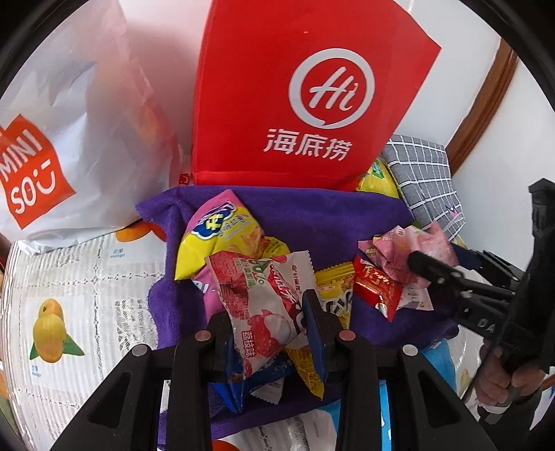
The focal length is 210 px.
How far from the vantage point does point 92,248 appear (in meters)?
0.16

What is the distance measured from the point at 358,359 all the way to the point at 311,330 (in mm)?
33

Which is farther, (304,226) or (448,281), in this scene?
(304,226)

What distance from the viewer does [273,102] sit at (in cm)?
14.8

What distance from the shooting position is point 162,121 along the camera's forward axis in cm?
16.0

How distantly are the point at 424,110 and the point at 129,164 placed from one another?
54.6 centimetres

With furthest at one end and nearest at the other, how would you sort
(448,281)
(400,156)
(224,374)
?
(400,156)
(448,281)
(224,374)

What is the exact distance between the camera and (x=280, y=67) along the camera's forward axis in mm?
121

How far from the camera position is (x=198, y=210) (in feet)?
0.58

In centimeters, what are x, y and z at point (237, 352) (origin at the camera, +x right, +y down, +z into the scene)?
(-1.7, 5.1, 8.8)

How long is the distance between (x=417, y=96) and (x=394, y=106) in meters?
0.26

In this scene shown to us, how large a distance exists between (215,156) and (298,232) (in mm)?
123

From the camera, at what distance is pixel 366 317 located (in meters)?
0.20

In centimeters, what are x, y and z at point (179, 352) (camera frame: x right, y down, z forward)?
(-3.4, 4.1, 6.4)

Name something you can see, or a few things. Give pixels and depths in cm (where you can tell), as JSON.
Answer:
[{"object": "purple towel", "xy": [346, 215], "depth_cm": 27.6}, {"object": "white bag", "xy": [69, 114]}, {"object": "red paper bag", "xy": [298, 90], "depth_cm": 14.1}]

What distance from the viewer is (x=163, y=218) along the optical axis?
0.584 feet

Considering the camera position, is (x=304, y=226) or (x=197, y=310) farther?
(x=304, y=226)

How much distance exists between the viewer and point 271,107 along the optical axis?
0.15 meters
